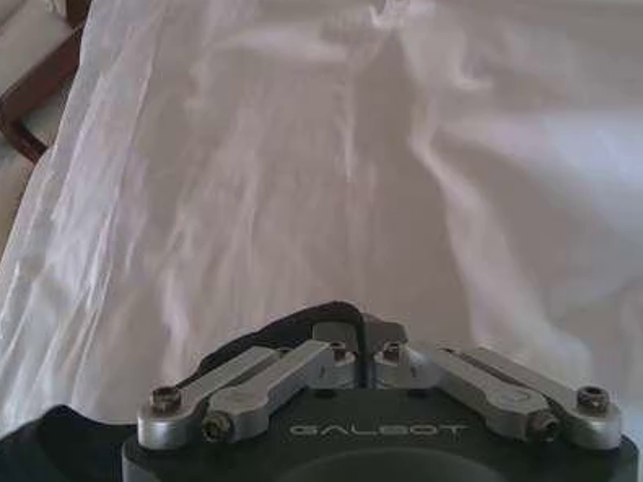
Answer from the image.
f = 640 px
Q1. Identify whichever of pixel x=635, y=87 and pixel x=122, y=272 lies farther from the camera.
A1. pixel x=122, y=272

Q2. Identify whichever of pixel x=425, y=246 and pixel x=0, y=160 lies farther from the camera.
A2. pixel x=0, y=160

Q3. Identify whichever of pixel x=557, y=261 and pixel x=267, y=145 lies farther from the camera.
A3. pixel x=267, y=145

